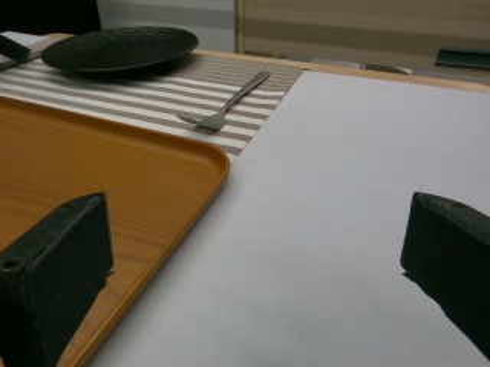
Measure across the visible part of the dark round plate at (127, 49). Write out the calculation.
Actual span: about 20.2 cm
Edge pixels: (41, 56), (196, 43)
Apparent span = sqrt((196 - 41)^2 + (56 - 43)^2) = 156 px
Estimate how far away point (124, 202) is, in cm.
22.1
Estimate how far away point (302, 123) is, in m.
0.31
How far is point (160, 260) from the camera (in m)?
0.17
